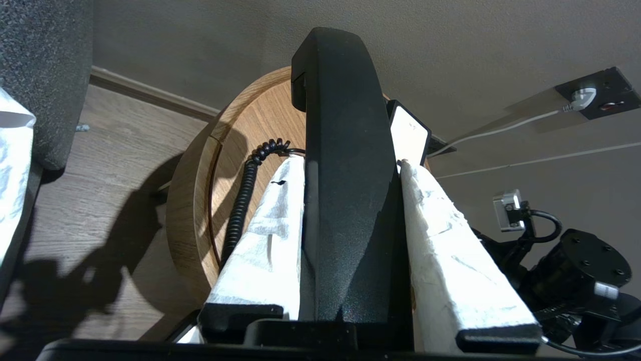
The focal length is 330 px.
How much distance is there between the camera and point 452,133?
0.847 meters

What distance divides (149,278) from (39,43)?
67.6 cm

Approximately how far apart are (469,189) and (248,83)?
834mm

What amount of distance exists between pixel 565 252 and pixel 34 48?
49.8cm

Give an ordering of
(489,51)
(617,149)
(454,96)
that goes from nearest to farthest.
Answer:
(489,51) < (454,96) < (617,149)

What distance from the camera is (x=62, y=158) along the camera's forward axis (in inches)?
22.65

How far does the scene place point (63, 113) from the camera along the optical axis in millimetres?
457

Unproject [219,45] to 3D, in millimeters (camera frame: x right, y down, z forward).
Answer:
(-186, -247, 583)

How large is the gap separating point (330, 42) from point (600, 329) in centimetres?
36.9

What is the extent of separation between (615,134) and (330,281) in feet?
3.064

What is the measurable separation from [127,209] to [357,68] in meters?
0.827

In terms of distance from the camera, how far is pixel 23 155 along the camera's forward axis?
228 millimetres

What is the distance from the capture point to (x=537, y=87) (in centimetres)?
62.0

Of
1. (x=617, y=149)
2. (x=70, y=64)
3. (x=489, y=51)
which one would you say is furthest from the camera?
(x=617, y=149)

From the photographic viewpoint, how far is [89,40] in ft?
1.728

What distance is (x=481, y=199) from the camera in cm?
110.2

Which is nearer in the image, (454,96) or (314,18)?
(314,18)

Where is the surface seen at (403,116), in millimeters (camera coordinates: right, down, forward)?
(113, -96, 465)

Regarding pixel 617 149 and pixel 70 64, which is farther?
pixel 617 149

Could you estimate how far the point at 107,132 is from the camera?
0.781 m

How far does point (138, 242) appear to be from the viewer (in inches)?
31.69

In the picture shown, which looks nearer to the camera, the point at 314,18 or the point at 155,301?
the point at 314,18

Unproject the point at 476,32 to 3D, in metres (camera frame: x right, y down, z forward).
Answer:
(0.231, -0.230, 0.496)
